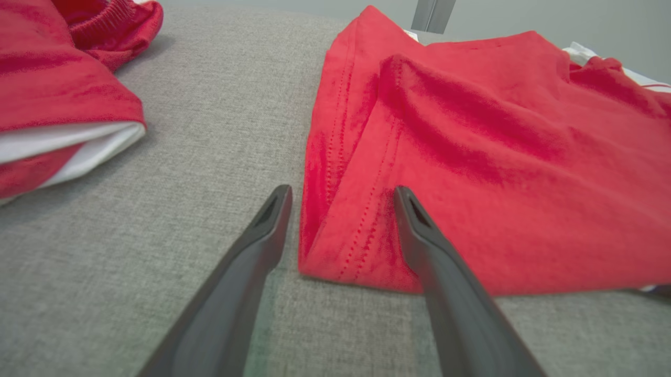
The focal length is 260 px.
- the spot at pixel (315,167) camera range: 4.5 inches.
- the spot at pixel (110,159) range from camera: 4.6 inches.
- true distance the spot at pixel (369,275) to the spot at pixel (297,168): 2.3 inches.
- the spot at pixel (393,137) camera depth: 5.0 inches.
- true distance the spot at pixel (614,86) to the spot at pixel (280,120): 10.5 inches.
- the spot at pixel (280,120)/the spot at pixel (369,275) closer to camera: The spot at pixel (369,275).
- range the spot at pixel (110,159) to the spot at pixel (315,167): 3.9 inches.
